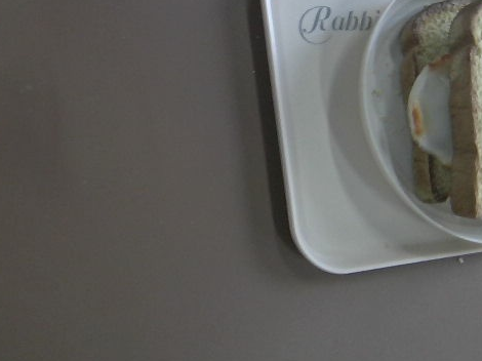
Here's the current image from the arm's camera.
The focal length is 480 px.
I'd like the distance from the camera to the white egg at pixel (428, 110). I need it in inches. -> Roughly 12.6 inches
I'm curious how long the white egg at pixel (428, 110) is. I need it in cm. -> Roughly 6.1 centimetres
